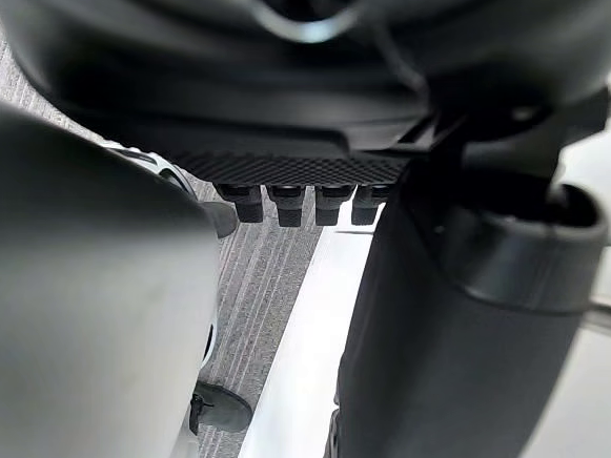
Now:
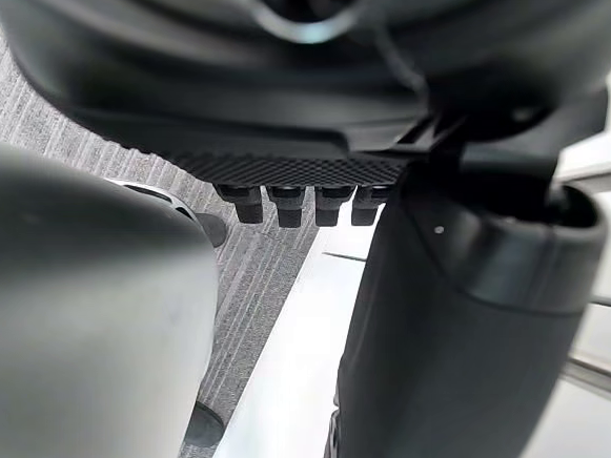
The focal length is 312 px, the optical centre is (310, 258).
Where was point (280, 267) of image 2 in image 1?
[293, 250]
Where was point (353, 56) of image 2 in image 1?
on the gripper
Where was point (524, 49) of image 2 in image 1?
on the gripper
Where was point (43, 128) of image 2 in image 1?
hidden
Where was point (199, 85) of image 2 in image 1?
on the gripper
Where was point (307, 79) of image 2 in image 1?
on the gripper
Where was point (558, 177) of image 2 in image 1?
hidden
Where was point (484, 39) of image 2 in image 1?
on the gripper
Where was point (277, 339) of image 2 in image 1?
[296, 323]
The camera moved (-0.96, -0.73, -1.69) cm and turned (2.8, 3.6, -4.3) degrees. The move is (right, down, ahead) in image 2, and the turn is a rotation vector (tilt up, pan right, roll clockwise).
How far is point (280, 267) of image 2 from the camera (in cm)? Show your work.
Same point in image 1: (293, 250)
Lens distortion: small
Without the rotation = (293, 250) rotated by (-2.8, -3.6, 4.3) degrees = (273, 263)
Shift in x = 273 - 280 = -7 px, too small to triangulate
Depth ≈ 61.4 cm
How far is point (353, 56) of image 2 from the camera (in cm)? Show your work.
Same point in image 1: it moves with the camera, so can't triangulate
Depth ≈ 4.2 cm
